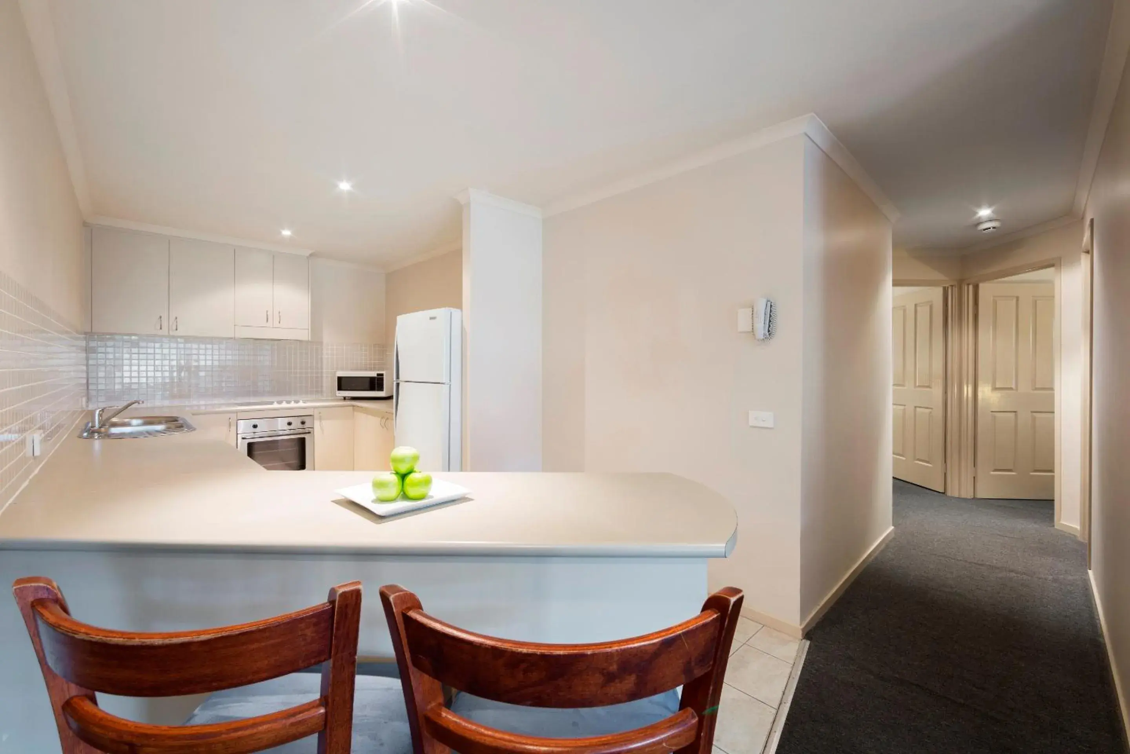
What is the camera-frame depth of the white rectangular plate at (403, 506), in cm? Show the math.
Edges: (341, 497), (468, 489)
Physical size across the view ≈ 31.4 cm
Size in pixels = √((468 − 341)² + (497 − 489)²) = 127 px
Focal length ≈ 500 px
Depth = focal length × physical size / size in pixels = 500 × 31.4 / 127 = 123.6 cm
